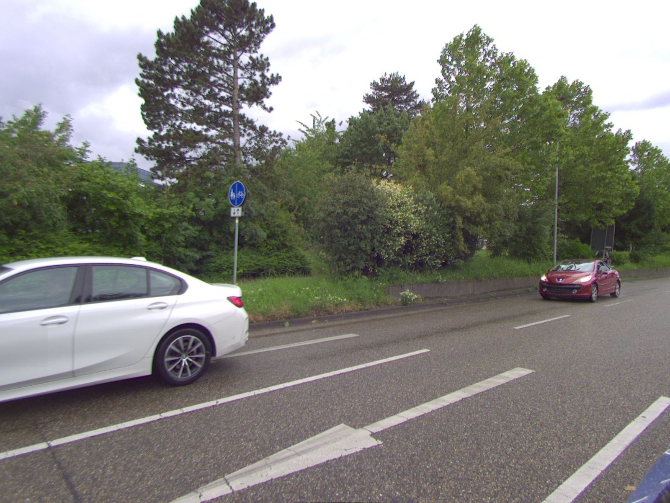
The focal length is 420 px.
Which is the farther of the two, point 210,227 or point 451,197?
point 210,227

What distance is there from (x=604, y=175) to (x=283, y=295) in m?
20.8

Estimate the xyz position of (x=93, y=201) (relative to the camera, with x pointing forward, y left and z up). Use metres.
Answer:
(13.30, 7.61, 1.52)

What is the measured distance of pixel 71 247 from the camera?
1183cm

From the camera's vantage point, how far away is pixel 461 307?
11.9 m

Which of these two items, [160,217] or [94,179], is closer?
[94,179]

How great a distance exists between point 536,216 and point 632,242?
22.2 metres

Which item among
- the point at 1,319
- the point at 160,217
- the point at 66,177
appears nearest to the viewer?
the point at 1,319

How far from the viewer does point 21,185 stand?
1103 cm

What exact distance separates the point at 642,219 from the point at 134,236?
109 feet

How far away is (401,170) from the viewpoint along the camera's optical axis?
16.7 m

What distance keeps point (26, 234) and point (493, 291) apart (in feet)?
47.9

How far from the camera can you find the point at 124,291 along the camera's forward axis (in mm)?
5372

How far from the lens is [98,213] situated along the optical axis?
12716 mm

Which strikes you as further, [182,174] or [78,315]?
[182,174]

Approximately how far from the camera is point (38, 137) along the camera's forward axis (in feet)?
46.2

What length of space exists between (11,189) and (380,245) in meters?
9.57

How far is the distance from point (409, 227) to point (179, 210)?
26.5 ft

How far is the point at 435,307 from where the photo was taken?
38.6ft

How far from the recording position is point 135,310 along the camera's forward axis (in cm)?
454

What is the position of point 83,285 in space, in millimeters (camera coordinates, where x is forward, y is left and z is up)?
(4654, 2763, -361)

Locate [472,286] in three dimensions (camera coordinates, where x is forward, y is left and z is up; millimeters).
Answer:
(14699, -4915, -1206)

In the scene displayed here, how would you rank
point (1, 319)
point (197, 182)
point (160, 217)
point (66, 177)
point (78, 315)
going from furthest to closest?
1. point (197, 182)
2. point (160, 217)
3. point (66, 177)
4. point (78, 315)
5. point (1, 319)
